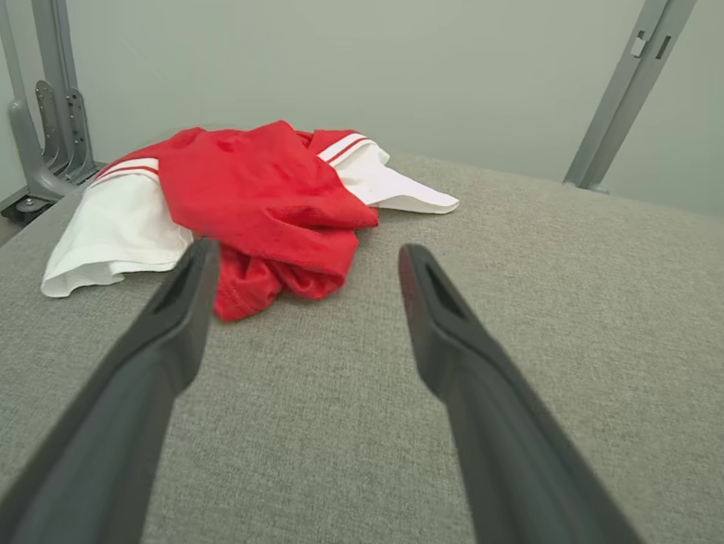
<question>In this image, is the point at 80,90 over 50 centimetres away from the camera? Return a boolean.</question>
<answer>true</answer>
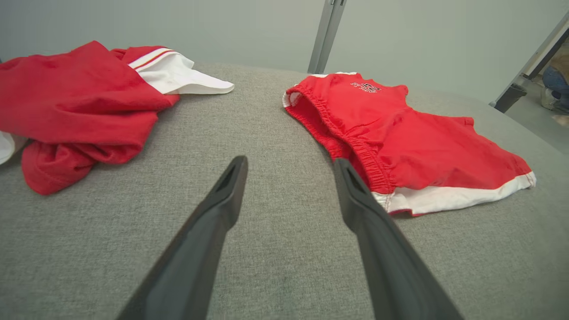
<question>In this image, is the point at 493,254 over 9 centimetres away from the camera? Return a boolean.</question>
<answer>true</answer>
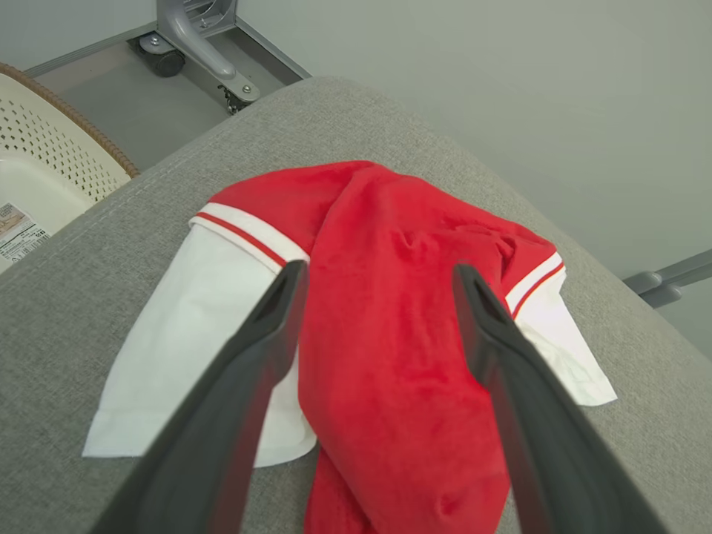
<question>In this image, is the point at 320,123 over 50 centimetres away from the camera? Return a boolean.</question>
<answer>false</answer>
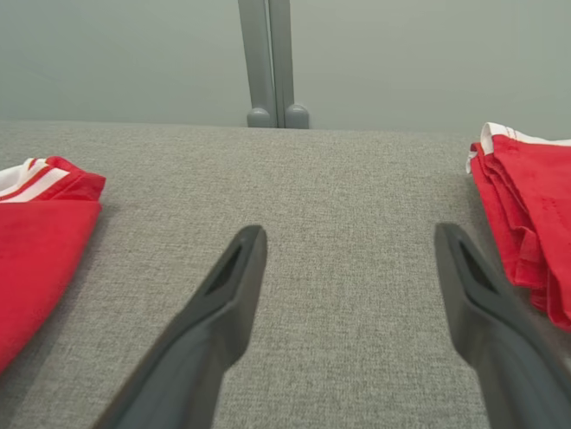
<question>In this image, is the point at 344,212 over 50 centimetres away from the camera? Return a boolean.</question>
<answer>false</answer>
